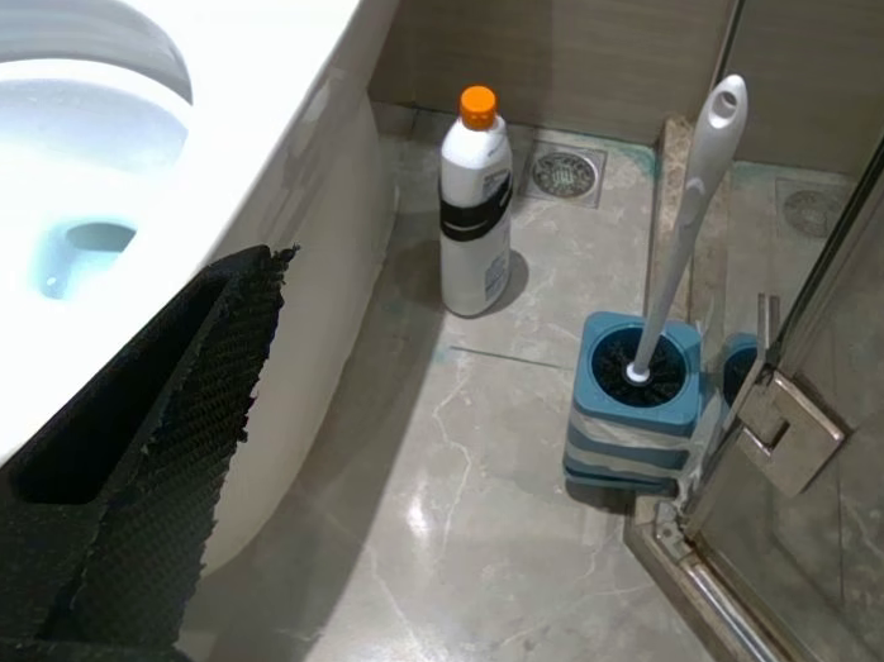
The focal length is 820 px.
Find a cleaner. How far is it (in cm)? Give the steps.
Position in the image: (474, 209)
Edges: (438, 201), (512, 201)
Apparent size = 512 - 438 = 74 px
Real size ≈ 7.3 cm
Depth = focal length * real size / apparent size = 820 * 7.3 / 74 = 80.9 cm
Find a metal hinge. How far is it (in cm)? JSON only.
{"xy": [792, 437], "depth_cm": 48.2}
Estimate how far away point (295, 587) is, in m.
0.716
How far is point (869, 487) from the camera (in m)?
0.452
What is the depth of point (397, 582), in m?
0.723
